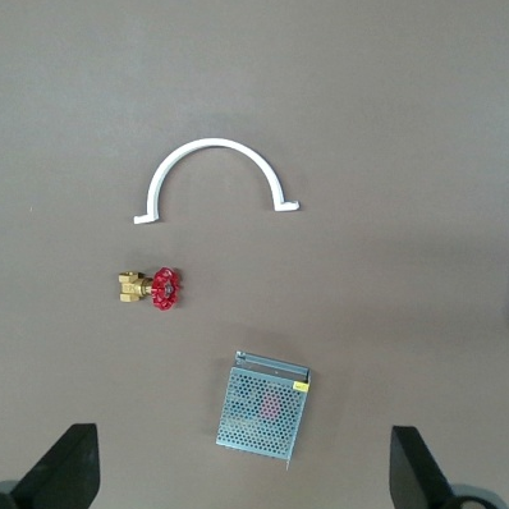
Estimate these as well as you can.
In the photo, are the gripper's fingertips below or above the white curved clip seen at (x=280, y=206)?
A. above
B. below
B

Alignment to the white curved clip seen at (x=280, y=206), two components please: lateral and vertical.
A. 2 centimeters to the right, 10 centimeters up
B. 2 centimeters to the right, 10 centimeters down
A

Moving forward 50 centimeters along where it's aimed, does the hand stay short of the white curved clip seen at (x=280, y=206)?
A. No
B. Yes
A

